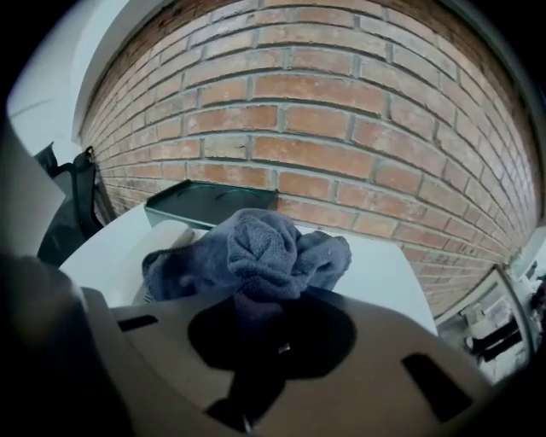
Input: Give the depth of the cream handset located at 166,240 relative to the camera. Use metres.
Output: Maybe 0.110 m.
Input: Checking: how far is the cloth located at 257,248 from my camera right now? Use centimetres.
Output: The depth is 8.3 cm.
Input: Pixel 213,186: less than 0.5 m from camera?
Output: Yes
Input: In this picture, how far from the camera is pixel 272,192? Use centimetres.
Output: It's about 26.7 cm away.
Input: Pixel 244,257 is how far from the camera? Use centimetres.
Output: Close to 8.4 cm.
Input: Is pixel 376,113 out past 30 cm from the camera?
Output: No
